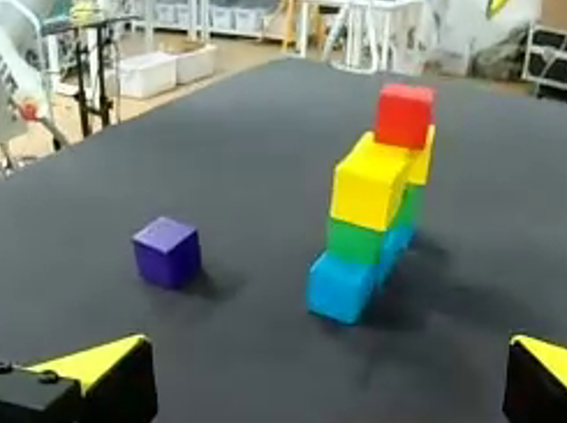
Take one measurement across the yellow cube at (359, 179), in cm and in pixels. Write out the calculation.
True size ≈ 3.4 cm
Opposite edges: (337, 172), (401, 193)
Size in the image = sqrt((401 - 337)^2 + (193 - 172)^2) = 67 px
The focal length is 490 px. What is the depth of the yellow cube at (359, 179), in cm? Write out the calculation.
Depth = focal length * true size / size in the image = 490 * 3.4 / 67 = 24.9 cm
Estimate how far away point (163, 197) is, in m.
0.384
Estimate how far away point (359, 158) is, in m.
0.261
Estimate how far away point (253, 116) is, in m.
0.575
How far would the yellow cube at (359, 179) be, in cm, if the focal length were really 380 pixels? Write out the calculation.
Depth = focal length * true size / size in the image = 380 * 3.4 / 67 = 19.3 cm
